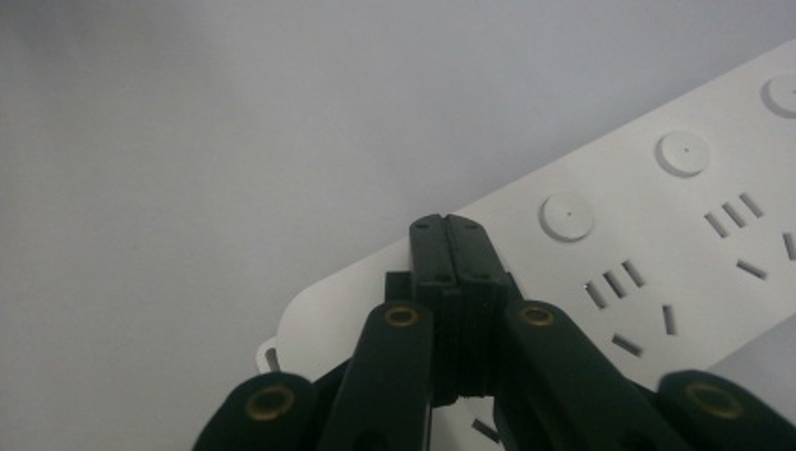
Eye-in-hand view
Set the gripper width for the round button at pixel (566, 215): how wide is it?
Approx. 1.4 cm

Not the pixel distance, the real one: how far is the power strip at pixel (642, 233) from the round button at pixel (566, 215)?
Approx. 2.2 cm

